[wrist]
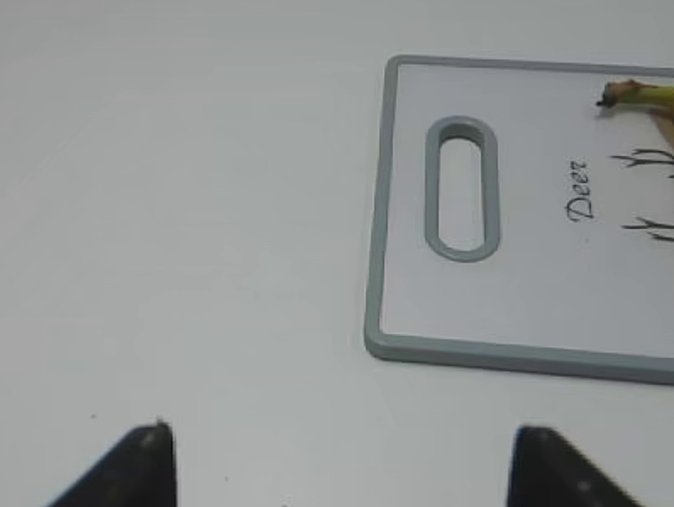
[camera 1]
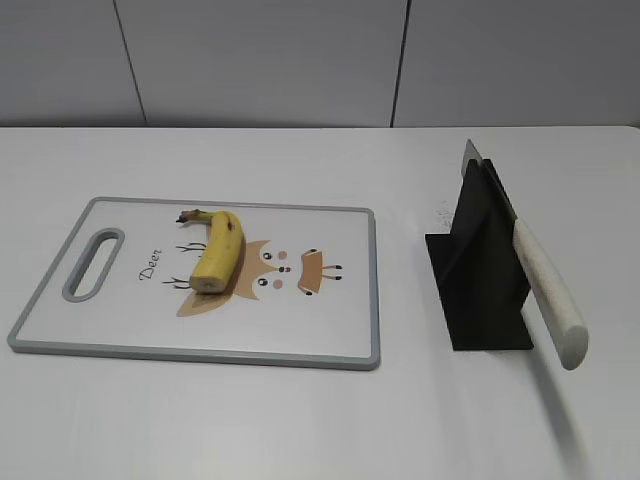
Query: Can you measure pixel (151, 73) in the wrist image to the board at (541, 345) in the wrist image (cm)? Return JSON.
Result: {"result_cm": 30.8}
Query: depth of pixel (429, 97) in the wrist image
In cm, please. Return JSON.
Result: {"result_cm": 52.0}
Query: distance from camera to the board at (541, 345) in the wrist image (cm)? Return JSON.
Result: {"result_cm": 39.9}
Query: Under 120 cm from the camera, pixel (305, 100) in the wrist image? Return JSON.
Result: {"result": true}
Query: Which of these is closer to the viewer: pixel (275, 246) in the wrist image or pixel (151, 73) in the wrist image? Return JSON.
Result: {"result": "pixel (275, 246) in the wrist image"}
